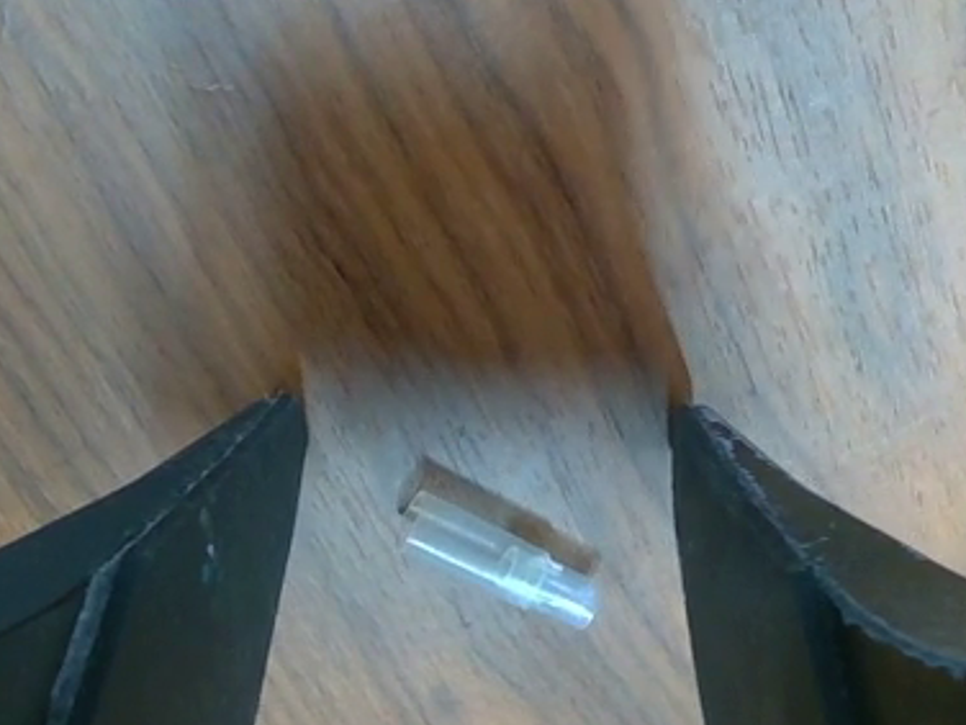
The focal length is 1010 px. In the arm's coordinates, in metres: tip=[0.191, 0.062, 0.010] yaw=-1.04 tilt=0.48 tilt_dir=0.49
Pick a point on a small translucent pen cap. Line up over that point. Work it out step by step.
Small translucent pen cap: pixel (450, 536)
Spot straight below the gripper: (483, 413)
Gap right in the picture: about -0.005 m
Gap up in the picture: about -0.023 m
Picture right, in the arm's axes = (cos(yaw), sin(yaw)) = (cos(-1.04), sin(-1.04)) = (0.506, -0.862)
Picture up, in the arm's axes = (-sin(yaw), cos(yaw)) = (0.862, 0.506)
Move = gap right * picture right + gap up * picture up = -0.005 * (0.506, -0.862) + (-0.023) * (0.862, 0.506) = (-0.022, -0.007) m
New position = tip + move = (0.191, 0.062) + (-0.022, -0.007) = (0.169, 0.055) m
Length of the move = sqrt((-0.022)^2 + (-0.007)^2) = 0.023 m
Lined up before the move (within 0.02 m)? 0.023 >= 0.02, so no
